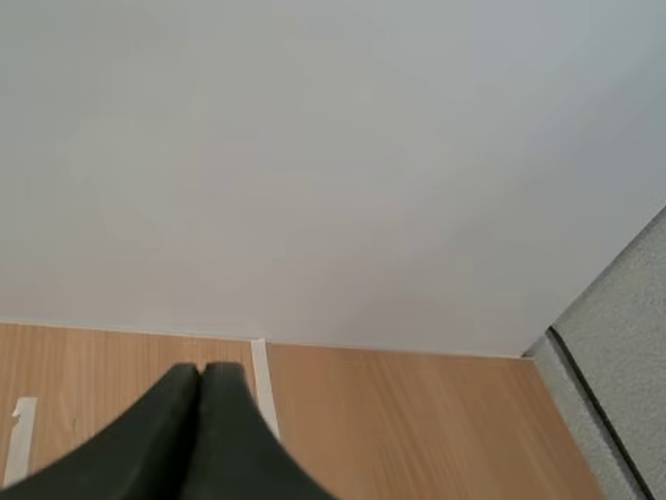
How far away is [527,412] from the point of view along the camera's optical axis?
54.6cm

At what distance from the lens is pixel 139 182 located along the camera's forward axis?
0.349 meters

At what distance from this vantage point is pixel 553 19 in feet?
1.068

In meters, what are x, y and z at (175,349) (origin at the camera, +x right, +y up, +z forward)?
(-0.118, -0.075, 0.455)

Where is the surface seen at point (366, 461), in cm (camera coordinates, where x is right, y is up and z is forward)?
(2.4, -15.2, 45.1)

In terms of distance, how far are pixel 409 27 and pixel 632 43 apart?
132 millimetres

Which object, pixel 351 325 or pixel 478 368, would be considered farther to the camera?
pixel 478 368

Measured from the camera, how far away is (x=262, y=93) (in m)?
0.322

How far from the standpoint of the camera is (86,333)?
43.4 centimetres

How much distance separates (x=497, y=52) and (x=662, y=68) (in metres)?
0.106

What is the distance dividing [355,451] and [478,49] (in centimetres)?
28.9

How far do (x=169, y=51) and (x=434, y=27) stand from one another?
135mm

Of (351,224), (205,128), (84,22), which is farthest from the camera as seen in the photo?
(351,224)

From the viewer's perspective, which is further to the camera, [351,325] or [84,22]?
[351,325]

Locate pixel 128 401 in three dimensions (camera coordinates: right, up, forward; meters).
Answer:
(-0.140, -0.104, 0.411)

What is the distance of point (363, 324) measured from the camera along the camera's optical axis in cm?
50.4

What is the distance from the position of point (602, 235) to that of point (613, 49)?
0.169m

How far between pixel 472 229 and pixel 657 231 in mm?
145

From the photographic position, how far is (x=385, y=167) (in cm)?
38.0

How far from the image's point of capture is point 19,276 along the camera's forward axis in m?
0.387

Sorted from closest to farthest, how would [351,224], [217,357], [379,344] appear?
[351,224] < [217,357] < [379,344]

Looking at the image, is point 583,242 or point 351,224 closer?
point 351,224

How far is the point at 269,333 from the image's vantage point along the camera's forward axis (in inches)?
19.22
